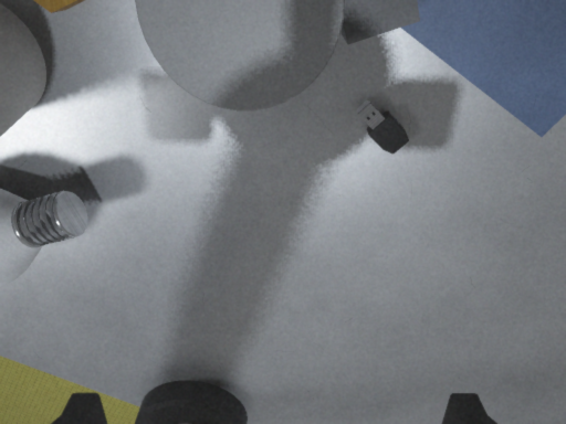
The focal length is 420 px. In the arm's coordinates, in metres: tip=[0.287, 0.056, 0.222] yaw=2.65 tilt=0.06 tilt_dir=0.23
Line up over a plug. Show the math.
Plug: at (383, 128)
Spot straight below the gripper: (289, 153)
Gap right in the picture ~ 0.047 m
Gap up in the picture ~ 0.020 m
Picture right, in the arm's axes = (cos(yaw), sin(yaw)) = (cos(2.65), sin(2.65)) = (-0.882, 0.472)
Picture up, in the arm's axes = (-sin(yaw), cos(yaw)) = (-0.472, -0.882)
Move = gap right * picture right + gap up * picture up = 0.047 * (-0.882, 0.472) + 0.020 * (-0.472, -0.882) = (-0.051, 0.005) m
Goal = tip + move = (0.287, 0.056) + (-0.051, 0.005) = (0.236, 0.061) m
Distance to move = sqrt((-0.051)**2 + 0.005**2) = 0.051 m
Lined up before moving (within 0.02 m)? 0.051 >= 0.02, so no
